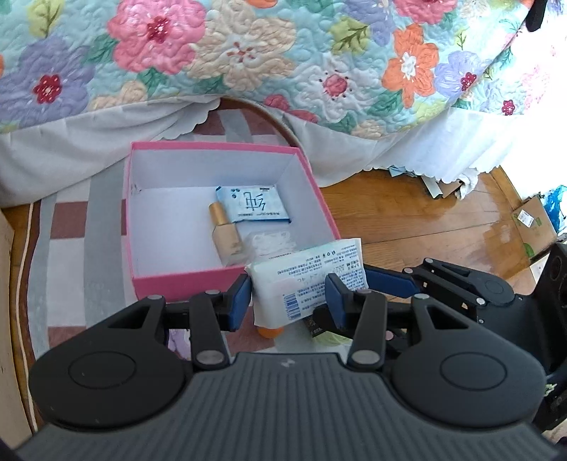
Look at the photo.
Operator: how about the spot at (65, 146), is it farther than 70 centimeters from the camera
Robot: no
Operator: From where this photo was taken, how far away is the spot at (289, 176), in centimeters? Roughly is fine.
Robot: About 49 centimeters.
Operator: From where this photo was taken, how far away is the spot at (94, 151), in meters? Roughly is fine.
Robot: About 0.34 meters from the camera.
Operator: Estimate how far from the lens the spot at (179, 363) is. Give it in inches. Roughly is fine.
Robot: It's about 2 inches away.
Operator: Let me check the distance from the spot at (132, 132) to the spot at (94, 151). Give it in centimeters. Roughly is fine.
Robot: They're about 8 centimeters apart.
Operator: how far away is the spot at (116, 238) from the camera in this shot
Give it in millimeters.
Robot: 347 millimeters from the camera.
